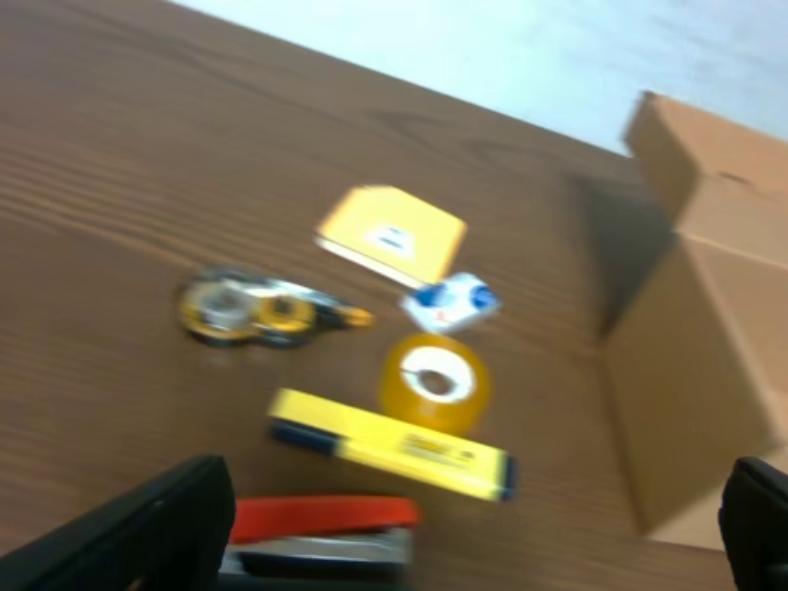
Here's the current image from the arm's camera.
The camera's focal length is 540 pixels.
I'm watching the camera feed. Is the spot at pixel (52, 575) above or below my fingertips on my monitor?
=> Below.
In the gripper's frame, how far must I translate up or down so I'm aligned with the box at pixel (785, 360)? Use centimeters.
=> Down by 13.2cm.
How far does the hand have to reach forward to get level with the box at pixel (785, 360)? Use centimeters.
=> About 24.5cm.
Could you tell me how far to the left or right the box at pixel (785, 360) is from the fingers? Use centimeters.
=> Right by 22.0cm.
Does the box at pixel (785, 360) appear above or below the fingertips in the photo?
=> Above.
